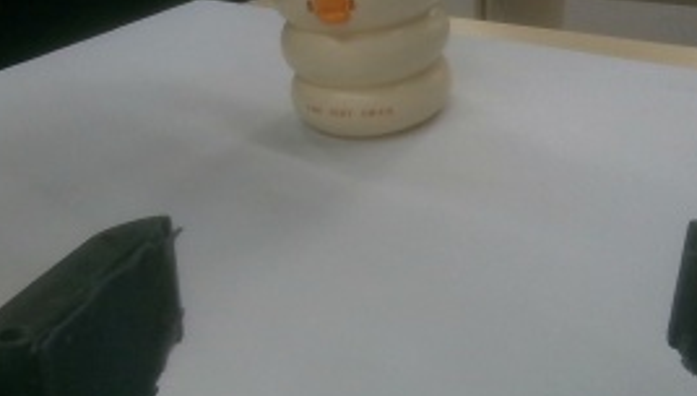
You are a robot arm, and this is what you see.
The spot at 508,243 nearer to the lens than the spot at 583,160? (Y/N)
Y
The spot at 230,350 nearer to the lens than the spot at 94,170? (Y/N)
Y
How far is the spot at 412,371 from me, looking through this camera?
Roughly 19.8cm
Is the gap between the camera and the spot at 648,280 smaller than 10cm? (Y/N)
N
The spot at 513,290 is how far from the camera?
Roughly 22.3cm
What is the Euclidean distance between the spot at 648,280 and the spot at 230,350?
Roughly 16.6cm
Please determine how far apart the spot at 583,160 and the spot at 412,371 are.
Roughly 16.1cm
